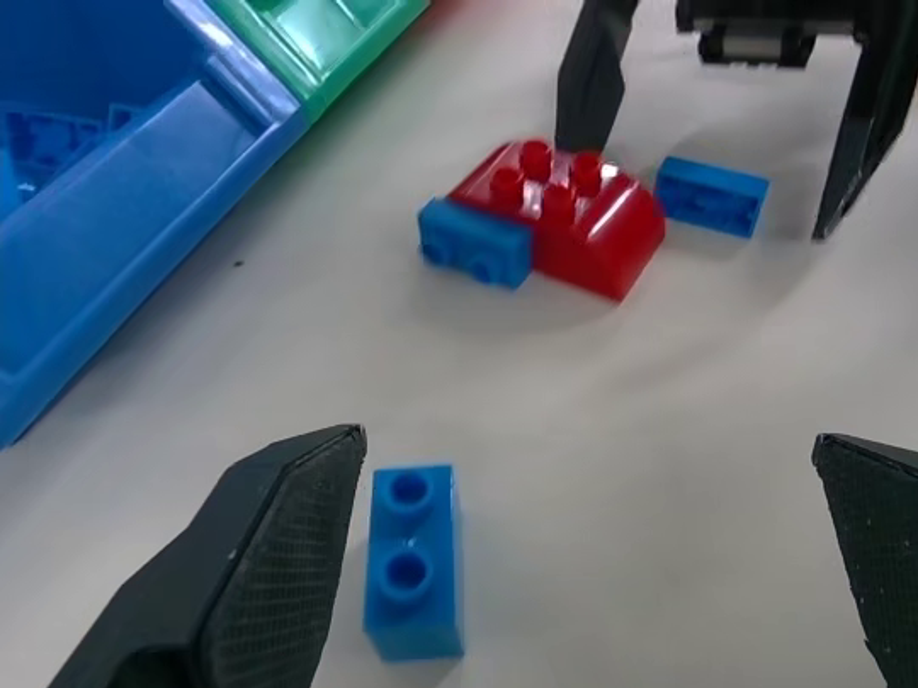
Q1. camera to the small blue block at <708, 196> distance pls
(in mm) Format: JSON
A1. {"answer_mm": 198}

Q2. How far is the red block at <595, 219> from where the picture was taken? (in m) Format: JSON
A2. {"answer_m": 0.182}

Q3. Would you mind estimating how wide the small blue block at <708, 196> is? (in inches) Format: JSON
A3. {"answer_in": 0.7}

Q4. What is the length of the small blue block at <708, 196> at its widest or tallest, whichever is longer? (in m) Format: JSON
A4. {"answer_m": 0.032}

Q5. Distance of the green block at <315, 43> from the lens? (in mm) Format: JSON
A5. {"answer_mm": 204}

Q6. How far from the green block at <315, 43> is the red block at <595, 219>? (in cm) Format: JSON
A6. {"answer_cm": 10.7}

